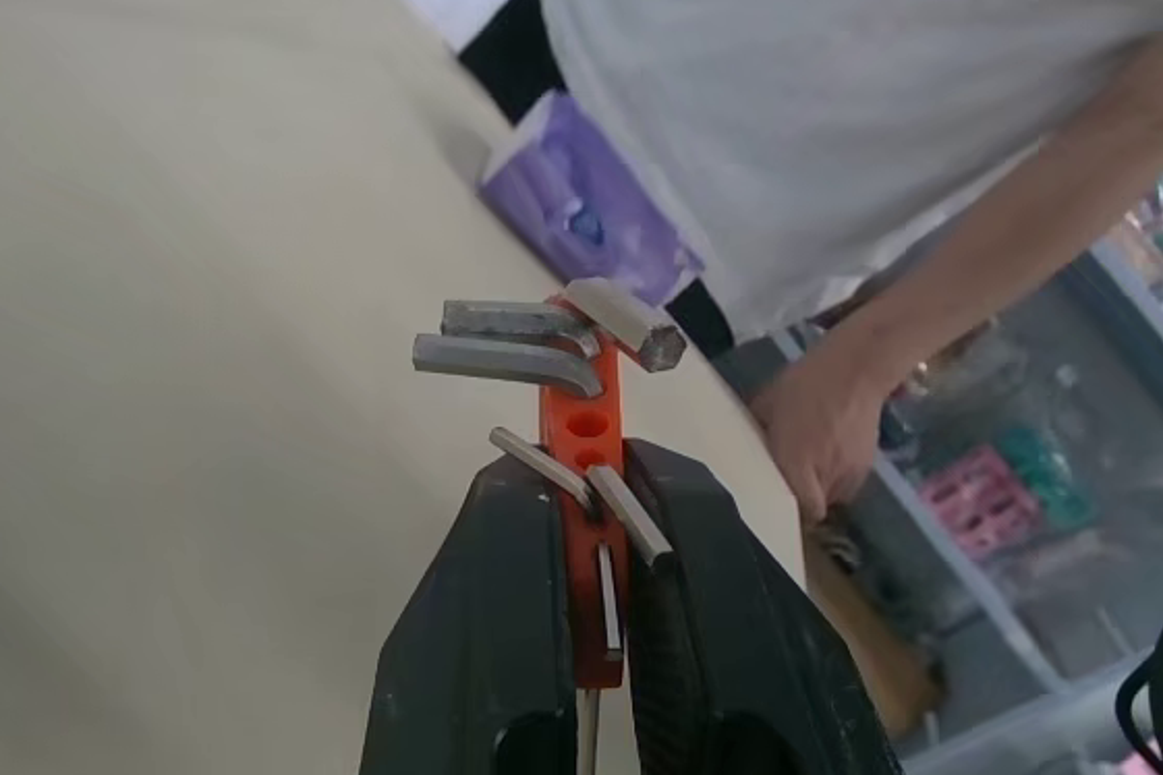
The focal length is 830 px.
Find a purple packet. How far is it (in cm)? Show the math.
Pixel: (569, 210)
Edge pixels: (514, 135), (675, 297)
Apparent span = √((675 − 514)² + (297 − 135)²) = 228 px
True span ≈ 15.0 cm
Depth = focal length × true span ÷ apparent span = 830 × 15.0 ÷ 228 = 54.6 cm
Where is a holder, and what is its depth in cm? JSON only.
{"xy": [581, 407], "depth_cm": 9.4}
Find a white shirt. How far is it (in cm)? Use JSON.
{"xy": [842, 67], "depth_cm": 64.1}
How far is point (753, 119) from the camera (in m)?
0.688
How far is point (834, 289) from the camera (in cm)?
74.1
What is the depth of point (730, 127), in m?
0.699
